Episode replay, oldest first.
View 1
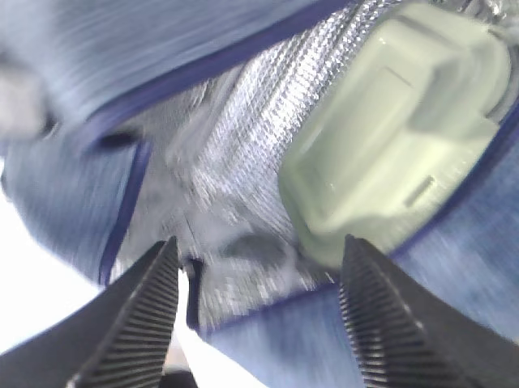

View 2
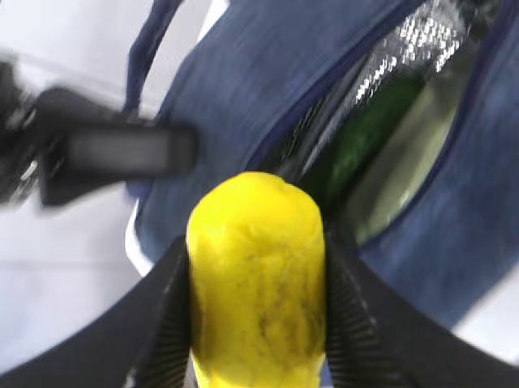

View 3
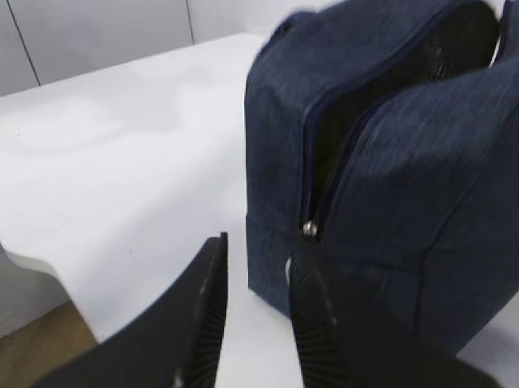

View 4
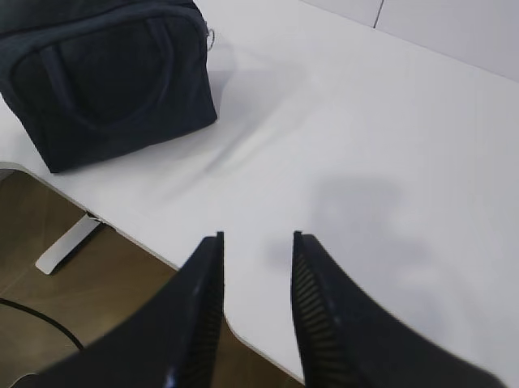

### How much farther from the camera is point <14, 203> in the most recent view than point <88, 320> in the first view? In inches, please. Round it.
50 inches

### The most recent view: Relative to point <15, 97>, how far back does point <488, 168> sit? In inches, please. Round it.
Approximately 5 inches

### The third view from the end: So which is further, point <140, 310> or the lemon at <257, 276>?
The lemon at <257, 276>

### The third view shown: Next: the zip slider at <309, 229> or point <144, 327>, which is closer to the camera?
Point <144, 327>

